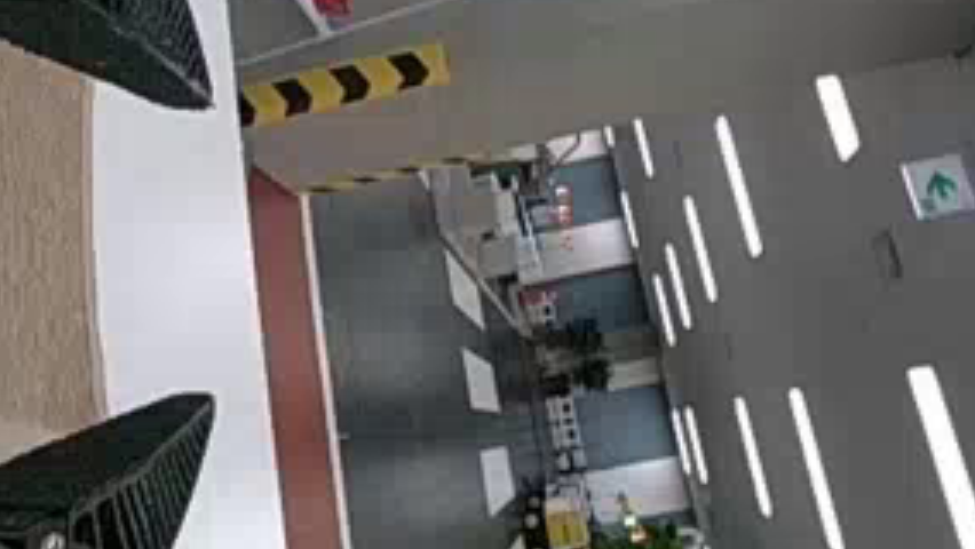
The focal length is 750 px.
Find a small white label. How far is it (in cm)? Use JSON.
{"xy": [938, 180], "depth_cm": 290.3}
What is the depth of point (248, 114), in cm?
240.2
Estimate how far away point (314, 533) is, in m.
2.79
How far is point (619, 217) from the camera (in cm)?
1244.7
